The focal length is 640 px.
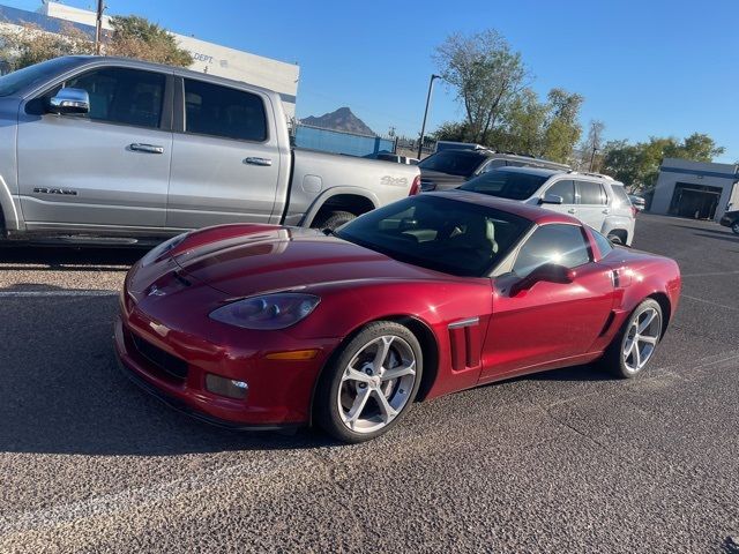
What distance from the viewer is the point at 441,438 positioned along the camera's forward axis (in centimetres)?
367

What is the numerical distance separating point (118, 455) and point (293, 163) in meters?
4.23

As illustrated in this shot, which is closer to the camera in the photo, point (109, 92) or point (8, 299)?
point (8, 299)

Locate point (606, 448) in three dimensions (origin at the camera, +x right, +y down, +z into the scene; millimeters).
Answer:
(1439, 1040, 3887)

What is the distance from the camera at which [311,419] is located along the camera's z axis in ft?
10.7

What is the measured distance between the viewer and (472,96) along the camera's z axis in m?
42.5

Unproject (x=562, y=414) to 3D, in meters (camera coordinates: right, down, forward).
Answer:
(1.30, 0.93, 4.31)

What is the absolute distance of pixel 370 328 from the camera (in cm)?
328

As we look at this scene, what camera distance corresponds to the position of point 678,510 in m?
3.29

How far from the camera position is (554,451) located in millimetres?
3736

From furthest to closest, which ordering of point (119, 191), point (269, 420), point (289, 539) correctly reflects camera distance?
1. point (119, 191)
2. point (269, 420)
3. point (289, 539)

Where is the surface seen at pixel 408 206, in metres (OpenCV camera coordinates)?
(0.30, -0.55, 4.97)

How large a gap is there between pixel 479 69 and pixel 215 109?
126 ft

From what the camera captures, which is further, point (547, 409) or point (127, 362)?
point (547, 409)

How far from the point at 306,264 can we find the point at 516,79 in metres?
42.1

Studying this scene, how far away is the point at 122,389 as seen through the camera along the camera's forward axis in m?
3.60

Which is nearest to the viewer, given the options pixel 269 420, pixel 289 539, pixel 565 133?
pixel 289 539

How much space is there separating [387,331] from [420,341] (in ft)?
1.13

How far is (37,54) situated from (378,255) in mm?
30894

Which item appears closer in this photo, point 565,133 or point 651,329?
point 651,329

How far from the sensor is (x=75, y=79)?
550cm

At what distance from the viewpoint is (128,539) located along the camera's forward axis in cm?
241

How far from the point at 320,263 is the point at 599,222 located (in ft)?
28.9
